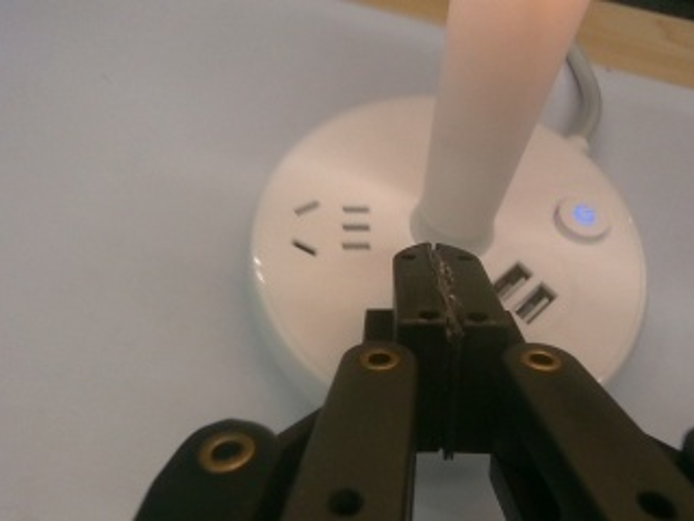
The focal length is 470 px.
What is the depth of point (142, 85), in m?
0.203
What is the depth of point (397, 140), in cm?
15.4
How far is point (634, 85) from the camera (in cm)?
22.6
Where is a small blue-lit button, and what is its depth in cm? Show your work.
Pixel: (582, 222)
Edges: (556, 219), (606, 219)
Size in pixels = 606 - 556 = 50 px
Real size ≈ 1.5 cm
Distance = focal length * real size / size in pixels = 470 * 1.5 / 50 = 14.1 cm
